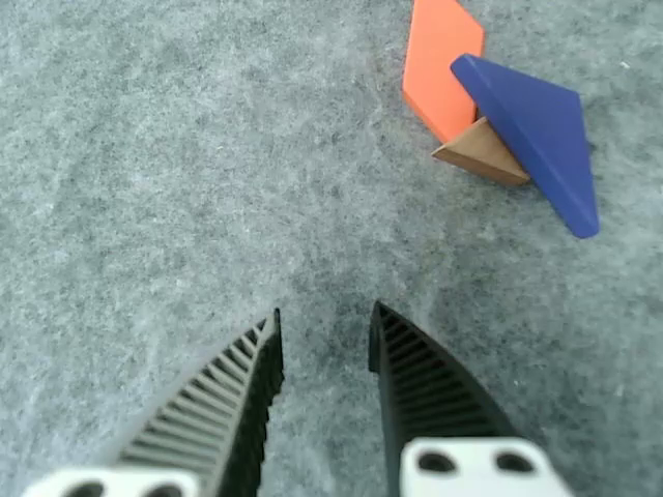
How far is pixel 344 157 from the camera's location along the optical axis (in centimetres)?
15.2

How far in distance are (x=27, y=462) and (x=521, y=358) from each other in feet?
0.516

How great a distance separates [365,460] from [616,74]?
144mm

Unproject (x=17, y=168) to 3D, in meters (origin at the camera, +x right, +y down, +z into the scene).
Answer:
(-0.106, -0.026, 0.164)

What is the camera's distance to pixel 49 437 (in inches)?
5.89

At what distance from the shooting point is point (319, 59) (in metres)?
0.157

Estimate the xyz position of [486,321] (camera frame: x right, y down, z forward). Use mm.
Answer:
(50, 24, 144)

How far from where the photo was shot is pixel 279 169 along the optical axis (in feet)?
0.510

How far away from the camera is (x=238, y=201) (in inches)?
6.11

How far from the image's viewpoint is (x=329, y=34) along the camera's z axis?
0.159m

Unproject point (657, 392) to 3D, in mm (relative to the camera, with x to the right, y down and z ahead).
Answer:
(98, 43, 137)

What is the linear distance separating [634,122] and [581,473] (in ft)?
0.352

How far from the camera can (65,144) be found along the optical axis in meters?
0.164

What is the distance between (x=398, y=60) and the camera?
0.159 metres

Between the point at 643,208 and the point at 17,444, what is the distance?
0.210 metres

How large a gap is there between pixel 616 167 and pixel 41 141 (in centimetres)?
19.1

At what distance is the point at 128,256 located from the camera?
6.14 inches

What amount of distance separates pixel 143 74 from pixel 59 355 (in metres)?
0.099
